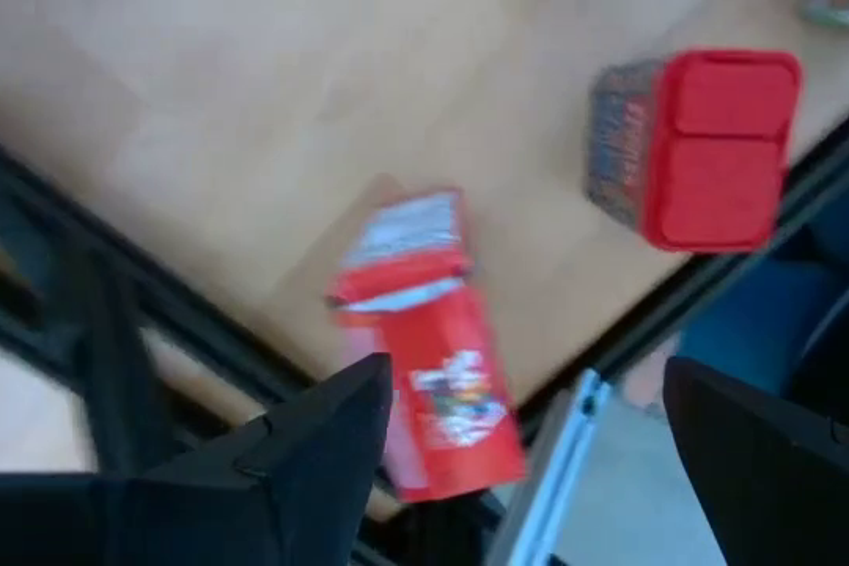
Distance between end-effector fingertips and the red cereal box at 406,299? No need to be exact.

The gap is 0.04 meters.

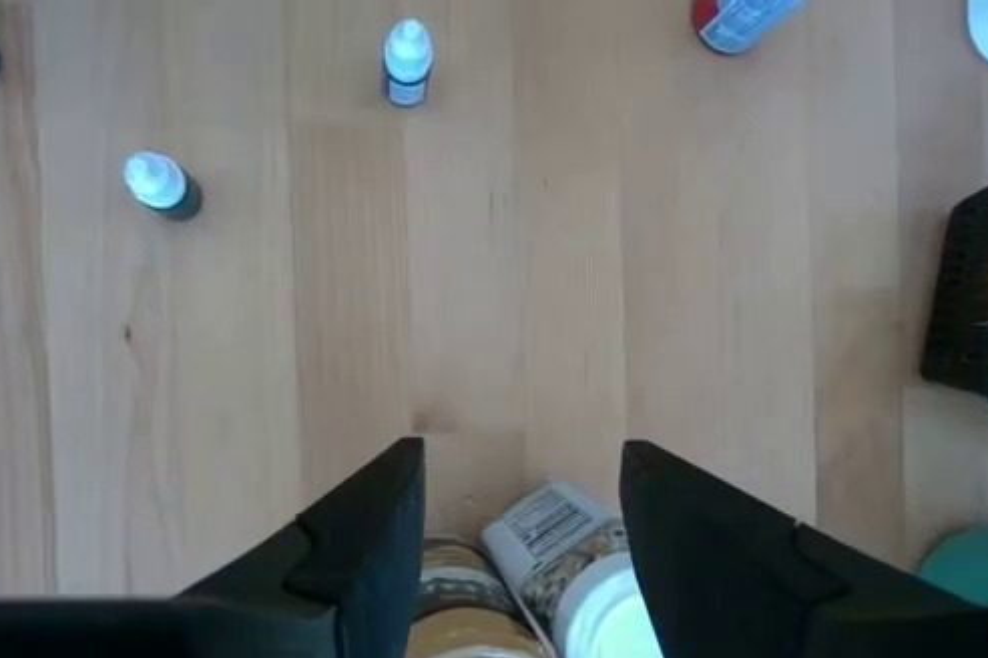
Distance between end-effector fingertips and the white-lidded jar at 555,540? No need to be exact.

The gap is 0.12 meters.

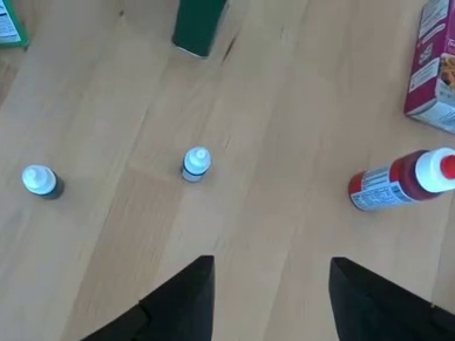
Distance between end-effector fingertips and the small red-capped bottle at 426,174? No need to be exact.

The gap is 0.18 meters.

